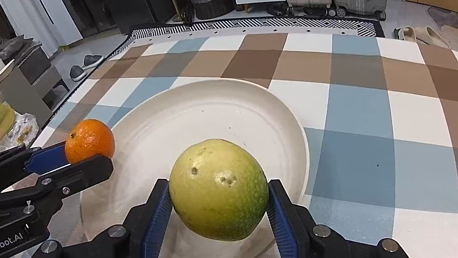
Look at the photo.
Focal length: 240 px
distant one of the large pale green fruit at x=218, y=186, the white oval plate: white oval plate
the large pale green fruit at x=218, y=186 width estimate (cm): 4.8
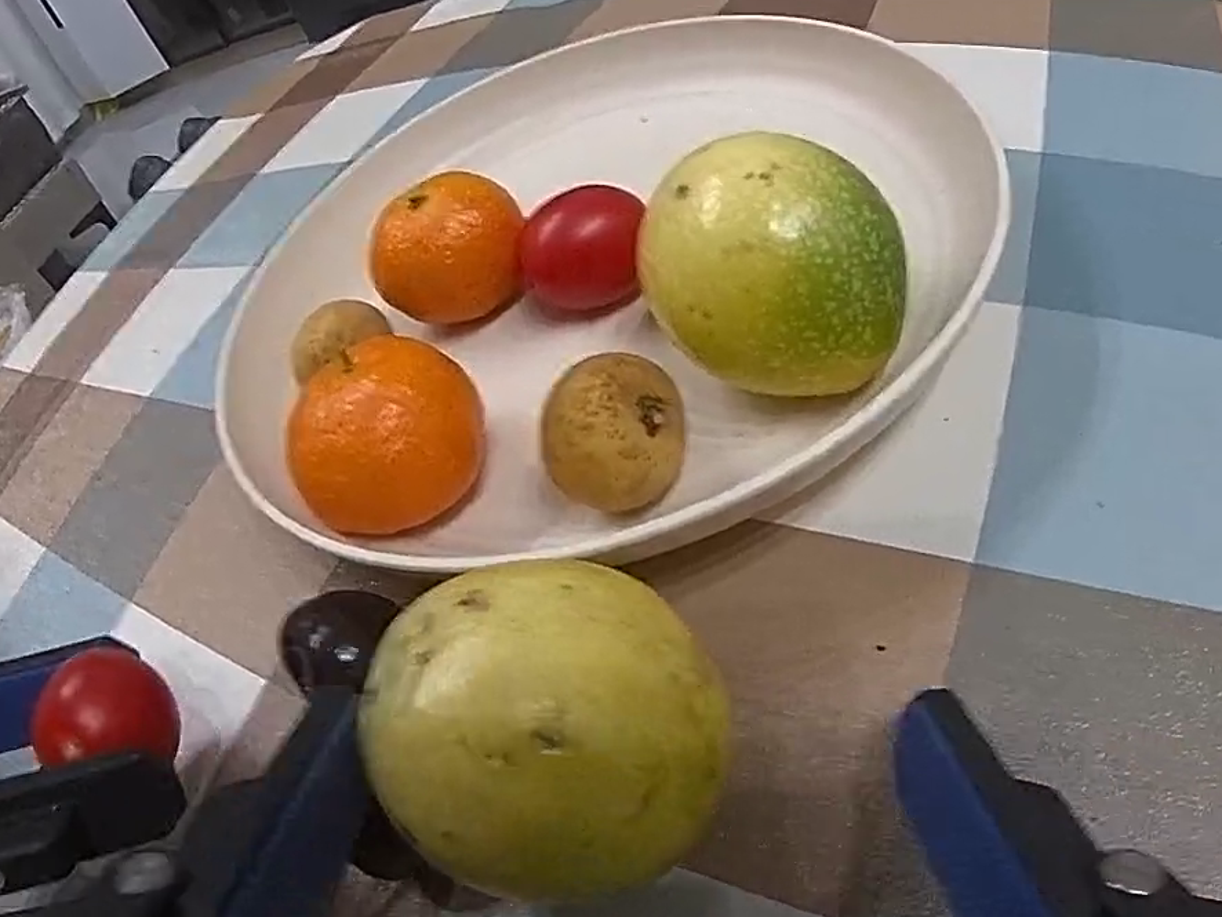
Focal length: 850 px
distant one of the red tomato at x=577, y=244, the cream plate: cream plate
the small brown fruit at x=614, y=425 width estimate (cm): 2.5
